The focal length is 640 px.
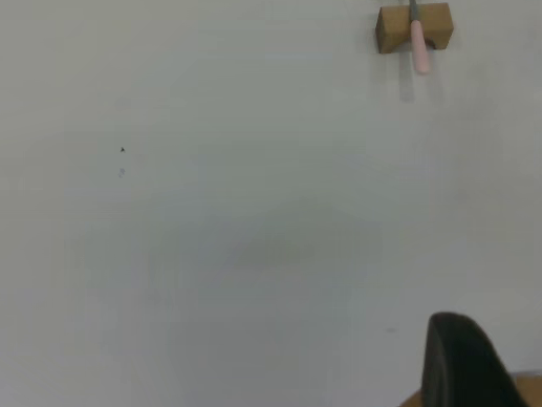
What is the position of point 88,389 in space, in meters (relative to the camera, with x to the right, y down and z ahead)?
(-0.130, 0.134, 0.461)

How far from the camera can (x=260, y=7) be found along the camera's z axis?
2.037 feet

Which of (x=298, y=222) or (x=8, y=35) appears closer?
(x=298, y=222)

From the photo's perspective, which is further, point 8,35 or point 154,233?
point 8,35

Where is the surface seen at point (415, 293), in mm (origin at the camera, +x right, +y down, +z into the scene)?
(111, 69, 492)

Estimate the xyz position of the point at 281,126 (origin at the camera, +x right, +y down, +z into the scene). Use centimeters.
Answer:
(0.9, -6.7, 56.1)

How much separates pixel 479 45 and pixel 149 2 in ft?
1.029

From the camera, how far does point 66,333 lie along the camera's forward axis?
0.480m

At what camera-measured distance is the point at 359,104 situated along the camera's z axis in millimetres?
571

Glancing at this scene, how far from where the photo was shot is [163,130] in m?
0.559

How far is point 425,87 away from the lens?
57.8 cm

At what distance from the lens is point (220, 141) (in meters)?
0.554

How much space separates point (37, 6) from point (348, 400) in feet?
1.512

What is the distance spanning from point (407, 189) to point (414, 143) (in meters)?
0.046

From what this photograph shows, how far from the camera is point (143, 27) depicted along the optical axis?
2.001ft

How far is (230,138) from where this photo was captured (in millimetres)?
555

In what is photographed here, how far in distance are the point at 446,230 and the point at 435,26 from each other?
0.612 ft

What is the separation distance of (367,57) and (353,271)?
211 mm

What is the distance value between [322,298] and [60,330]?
0.198 m

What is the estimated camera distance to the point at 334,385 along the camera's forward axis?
461mm

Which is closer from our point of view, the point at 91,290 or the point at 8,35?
the point at 91,290
